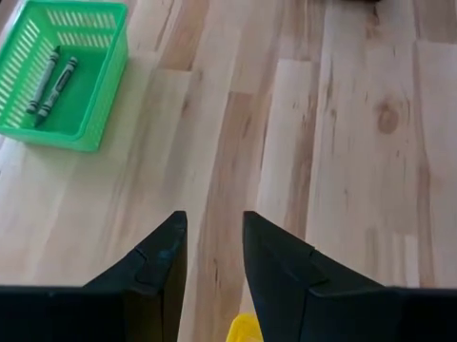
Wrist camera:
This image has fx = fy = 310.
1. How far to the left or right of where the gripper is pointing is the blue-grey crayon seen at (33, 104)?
Left by 17.5 centimeters
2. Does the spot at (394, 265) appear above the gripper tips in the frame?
No
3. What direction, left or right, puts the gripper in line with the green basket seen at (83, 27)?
Left
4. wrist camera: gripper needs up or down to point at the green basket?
Up
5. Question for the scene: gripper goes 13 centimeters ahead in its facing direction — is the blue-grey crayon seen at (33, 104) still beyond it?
Yes
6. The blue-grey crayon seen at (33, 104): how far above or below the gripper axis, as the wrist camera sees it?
Up by 1.4 centimeters
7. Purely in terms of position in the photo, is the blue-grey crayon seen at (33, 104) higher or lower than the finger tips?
Higher
